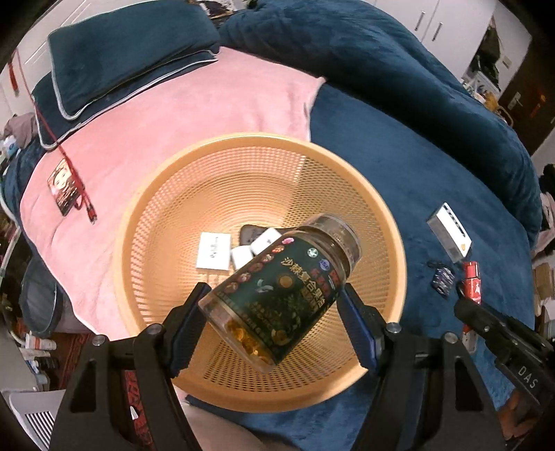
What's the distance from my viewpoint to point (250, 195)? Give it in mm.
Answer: Around 293 mm.
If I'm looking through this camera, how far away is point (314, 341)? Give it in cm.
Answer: 21.4 cm from the camera.
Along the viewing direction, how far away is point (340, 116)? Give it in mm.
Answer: About 472 mm from the camera.
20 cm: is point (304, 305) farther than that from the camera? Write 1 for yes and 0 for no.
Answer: 0
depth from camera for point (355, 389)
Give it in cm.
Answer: Approximately 20.3 cm.
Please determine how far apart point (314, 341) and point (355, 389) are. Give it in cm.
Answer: Roughly 9.7 cm in a straight line.
